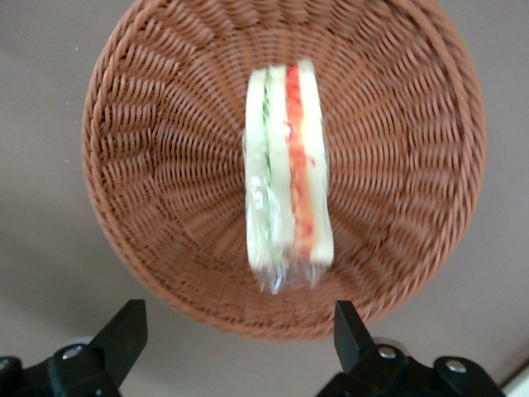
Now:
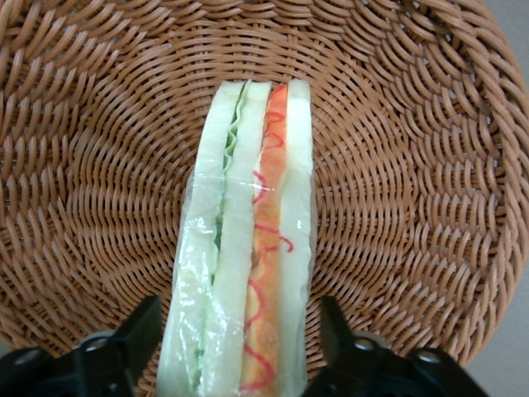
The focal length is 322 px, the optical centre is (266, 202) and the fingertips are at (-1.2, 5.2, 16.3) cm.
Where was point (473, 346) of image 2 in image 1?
[458, 228]
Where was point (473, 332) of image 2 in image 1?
[456, 218]
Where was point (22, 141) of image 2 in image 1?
[126, 135]
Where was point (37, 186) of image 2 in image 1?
[136, 166]
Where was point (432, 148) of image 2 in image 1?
[409, 91]
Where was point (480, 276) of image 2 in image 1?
[455, 178]
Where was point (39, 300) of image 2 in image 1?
[149, 244]
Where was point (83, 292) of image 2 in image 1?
[173, 239]
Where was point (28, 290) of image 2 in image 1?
[141, 237]
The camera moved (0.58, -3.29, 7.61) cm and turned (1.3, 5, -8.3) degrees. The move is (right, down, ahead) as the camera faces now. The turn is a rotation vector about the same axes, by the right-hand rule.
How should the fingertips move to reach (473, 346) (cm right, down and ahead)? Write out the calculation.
Same point in image 1: (458, 228)
Lens distortion: small
With the camera's turn undone = (458, 228) rotated by (-1.3, -5, 8.3) degrees = (416, 258)
Disparity in y = 258 − 346 = -88 px
Pixels from centre = 258 − 202 = 56 px
Depth = (focal length × move down − pixels from centre × move ahead) ÷ disparity = (322 × (-3.29) − 56 × 7.61) ÷ (-88) = (-1059.38 − 426.16) ÷ (-88) = -1485.54 ÷ (-88) = 16.9 cm
Right of the camera = (x − centre x) × depth ÷ focal length = (473 − 266) × 16.9 ÷ 322 = 10.9 cm
Down from the camera = (y − centre y) × depth ÷ focal length = (346 − 202) × 16.9 ÷ 322 = 7.6 cm
From the fingertips = (right, down, depth) − fingertips = (10.9, 7.6, 16.9) − (-1.2, 5.2, 16.3) = (12.1, 2.4, 0.6) cm
Between the fingers? no
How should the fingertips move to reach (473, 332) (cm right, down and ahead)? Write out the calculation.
Same point in image 1: (456, 218)
Lens distortion: small
With the camera's turn undone = (456, 218) rotated by (-1.3, -5, 8.3) degrees = (416, 249)
Disparity in y = 249 − 332 = -83 px
Pixels from centre = 249 − 202 = 47 px
Depth = (focal length × move down − pixels from centre × move ahead) ÷ disparity = (322 × (-3.29) − 47 × 7.61) ÷ (-83) = (-1059.38 − 357.67) ÷ (-83) = -1417.05 ÷ (-83) = 17.1 cm
Right of the camera = (x − centre x) × depth ÷ focal length = (473 − 266) × 17.1 ÷ 322 = 11.0 cm
Down from the camera = (y − centre y) × depth ÷ focal length = (332 − 202) × 17.1 ÷ 322 = 6.9 cm
From the fingertips = (right, down, depth) − fingertips = (11.0, 6.9, 17.1) − (-1.2, 5.2, 16.3) = (12.2, 1.7, 0.8) cm
Between the fingers? no
